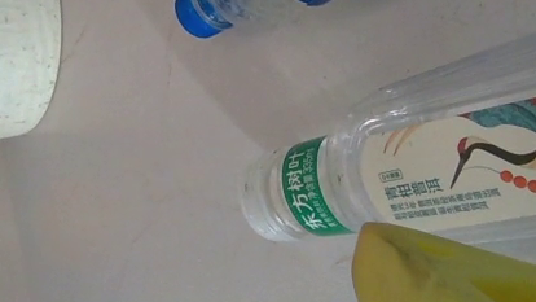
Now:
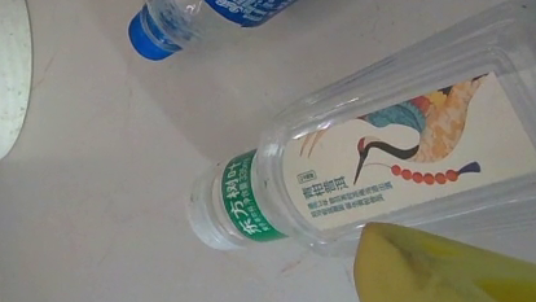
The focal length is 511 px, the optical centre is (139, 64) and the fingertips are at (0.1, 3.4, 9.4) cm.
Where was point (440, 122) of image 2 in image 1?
out of view
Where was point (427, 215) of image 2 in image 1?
out of view
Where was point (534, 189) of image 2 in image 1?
out of view
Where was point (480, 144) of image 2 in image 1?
out of view
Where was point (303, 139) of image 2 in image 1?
[388, 134]
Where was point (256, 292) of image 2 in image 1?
[307, 282]
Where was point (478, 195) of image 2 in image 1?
out of view
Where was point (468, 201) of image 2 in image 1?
out of view
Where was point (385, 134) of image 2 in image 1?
[494, 135]
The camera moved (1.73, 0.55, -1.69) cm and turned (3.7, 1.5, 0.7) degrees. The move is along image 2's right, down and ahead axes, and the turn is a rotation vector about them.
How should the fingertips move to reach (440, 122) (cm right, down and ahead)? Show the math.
Same point in image 1: out of view, so can't triangulate
Depth by eye ≈ 13.9 cm
Right of the camera = (x - centre x) · depth / focal length = (440 - 139) · 13.9 / 511 = 8.2 cm
Down from the camera = (y - centre y) · depth / focal length = (122 - 64) · 13.9 / 511 = 1.6 cm
Offset = (right, down, depth) - fingertips = (8.2, 1.6, 13.9) - (0.1, 3.4, 9.4) = (8.1, -1.8, 4.5) cm
If I closed now, would that point be between the fingertips? no
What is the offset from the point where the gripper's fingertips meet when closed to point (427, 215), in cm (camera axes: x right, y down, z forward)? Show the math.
Same point in image 1: out of view, so can't triangulate
Depth by eye ≈ 14.3 cm
Right of the camera ≈ 8.2 cm
Down from the camera ≈ 4.3 cm
Offset = (right, down, depth) - fingertips = (8.2, 4.3, 14.3) - (0.1, 3.4, 9.4) = (8.1, 0.9, 4.9) cm
If I closed now, would that point be between the fingertips? no
